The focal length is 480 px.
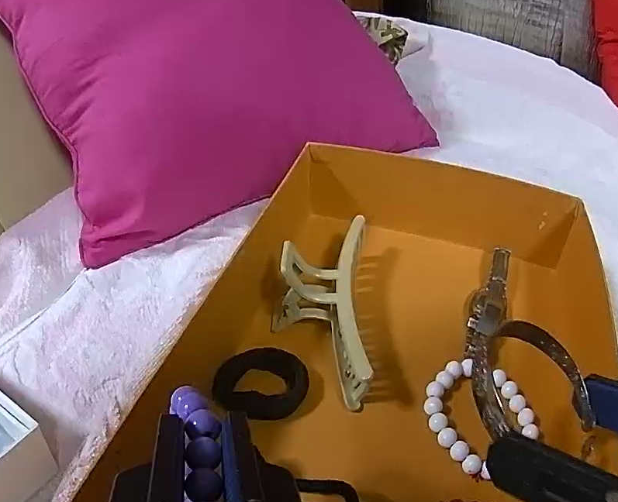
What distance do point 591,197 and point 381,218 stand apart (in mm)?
268

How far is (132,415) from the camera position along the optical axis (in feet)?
0.53

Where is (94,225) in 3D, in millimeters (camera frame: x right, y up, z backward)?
(-157, 22, -326)

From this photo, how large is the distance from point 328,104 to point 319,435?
27.6 cm

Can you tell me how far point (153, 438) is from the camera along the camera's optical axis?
0.581 ft

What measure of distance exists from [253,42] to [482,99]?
0.36 meters

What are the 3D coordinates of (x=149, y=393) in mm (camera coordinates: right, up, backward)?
(-62, -56, -173)

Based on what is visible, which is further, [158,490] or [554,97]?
[554,97]

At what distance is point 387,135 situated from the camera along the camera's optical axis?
1.502 feet

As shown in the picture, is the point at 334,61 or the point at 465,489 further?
the point at 334,61

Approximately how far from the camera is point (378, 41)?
0.54 m

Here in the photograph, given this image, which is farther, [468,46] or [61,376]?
[468,46]

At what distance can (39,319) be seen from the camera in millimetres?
272

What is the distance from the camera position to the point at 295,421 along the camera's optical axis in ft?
0.72

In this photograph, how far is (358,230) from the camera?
0.29m

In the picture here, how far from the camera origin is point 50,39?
0.928ft

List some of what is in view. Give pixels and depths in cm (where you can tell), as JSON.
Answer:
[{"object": "pink cushion", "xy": [188, 61], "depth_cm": 30.9}, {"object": "white towel", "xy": [545, 139], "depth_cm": 55.9}, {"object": "black hair tie", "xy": [262, 383]}, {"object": "purple bead bracelet", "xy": [200, 483]}, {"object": "orange tray", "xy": [429, 193], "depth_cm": 32.1}]

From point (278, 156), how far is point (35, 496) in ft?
0.93
